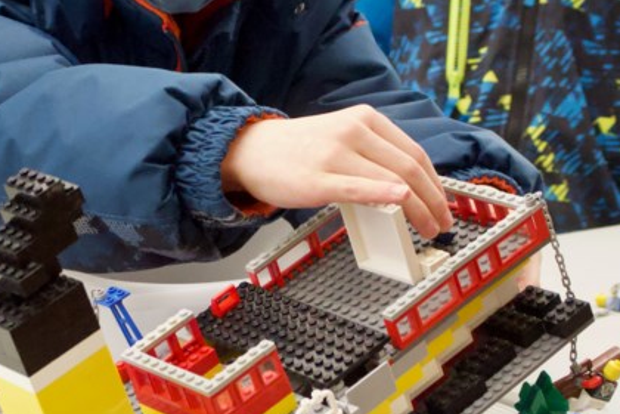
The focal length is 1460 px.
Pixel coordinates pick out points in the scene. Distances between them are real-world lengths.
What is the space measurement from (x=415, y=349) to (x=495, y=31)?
3.25ft

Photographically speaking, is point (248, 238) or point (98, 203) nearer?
point (98, 203)

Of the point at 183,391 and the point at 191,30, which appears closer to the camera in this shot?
the point at 183,391

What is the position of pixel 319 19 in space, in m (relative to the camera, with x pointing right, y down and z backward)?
(0.01, -0.16, -1.22)

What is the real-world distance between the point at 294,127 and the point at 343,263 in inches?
4.3

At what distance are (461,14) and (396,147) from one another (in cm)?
96

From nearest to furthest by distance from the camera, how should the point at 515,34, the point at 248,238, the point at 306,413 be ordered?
the point at 306,413
the point at 248,238
the point at 515,34

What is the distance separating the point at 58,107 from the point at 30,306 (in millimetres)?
250

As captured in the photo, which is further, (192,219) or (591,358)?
(591,358)

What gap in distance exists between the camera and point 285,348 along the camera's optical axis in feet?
2.94

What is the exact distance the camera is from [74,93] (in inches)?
38.1

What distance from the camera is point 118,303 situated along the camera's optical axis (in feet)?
3.39

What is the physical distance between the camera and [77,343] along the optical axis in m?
0.78

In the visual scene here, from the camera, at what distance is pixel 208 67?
119 centimetres

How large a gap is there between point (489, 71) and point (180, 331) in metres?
1.00

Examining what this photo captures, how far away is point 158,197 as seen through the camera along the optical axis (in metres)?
0.92

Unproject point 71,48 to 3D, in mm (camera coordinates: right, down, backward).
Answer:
(-189, -126, -1143)

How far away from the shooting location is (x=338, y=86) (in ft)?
4.08

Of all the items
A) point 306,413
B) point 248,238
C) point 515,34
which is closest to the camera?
point 306,413

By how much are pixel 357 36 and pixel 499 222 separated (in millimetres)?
364

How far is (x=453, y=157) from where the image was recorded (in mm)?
1148

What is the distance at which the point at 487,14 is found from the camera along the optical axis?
1818 mm

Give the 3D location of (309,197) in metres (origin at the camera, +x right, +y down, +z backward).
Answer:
(0.00, -0.01, -0.88)
